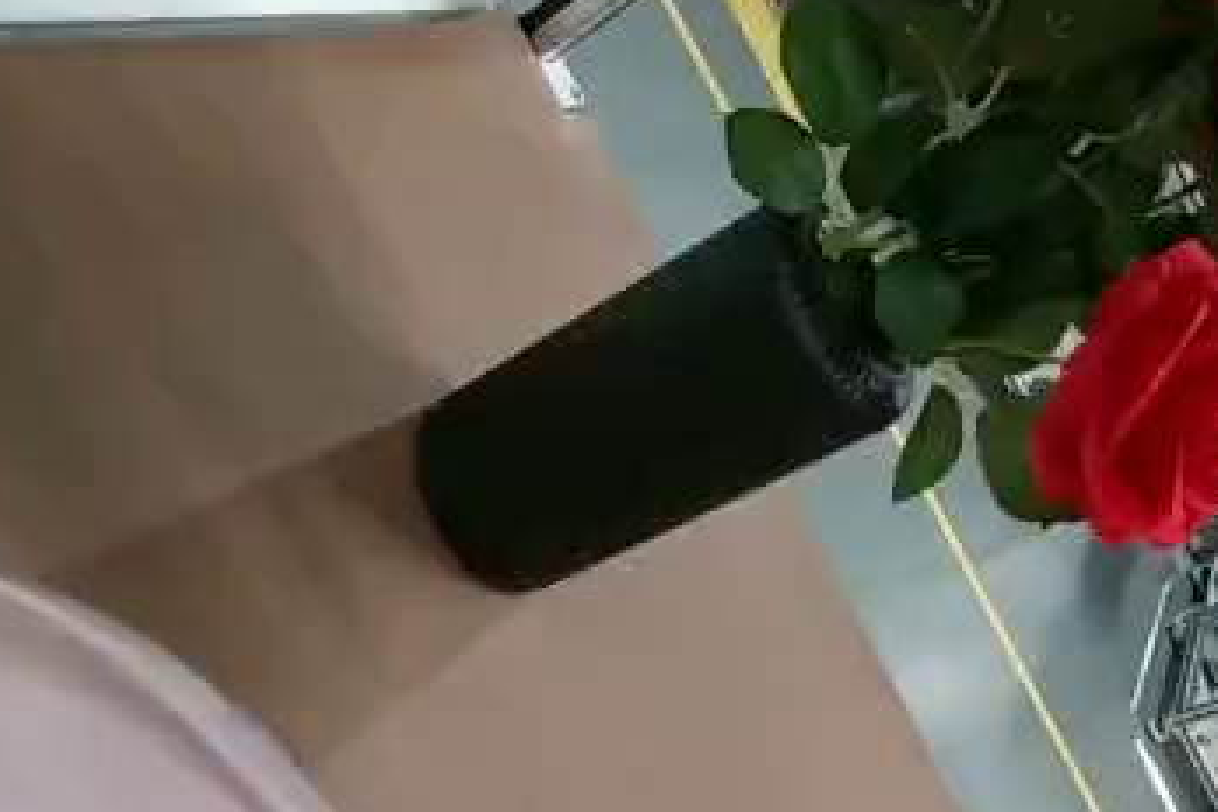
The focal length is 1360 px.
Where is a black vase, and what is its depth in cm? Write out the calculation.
Location: (719, 376)
Edges: (600, 306), (703, 512)
Span in pixels = sqrt((703 - 600)^2 + (512 - 306)^2) = 230 px
Physical span: about 9.0 cm
Depth = focal length * physical span / span in pixels = 1360 * 9.0 / 230 = 53.2 cm
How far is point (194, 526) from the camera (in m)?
0.47
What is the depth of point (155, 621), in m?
0.44
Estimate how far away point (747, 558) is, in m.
0.77
